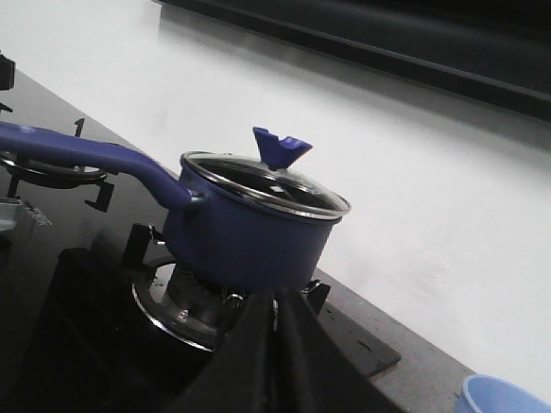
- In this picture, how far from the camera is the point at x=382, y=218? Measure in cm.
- Approx. 66.7 cm
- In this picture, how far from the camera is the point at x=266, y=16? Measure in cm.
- Approx. 73.3 cm
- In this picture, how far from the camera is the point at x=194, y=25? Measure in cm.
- Approx. 92.3 cm
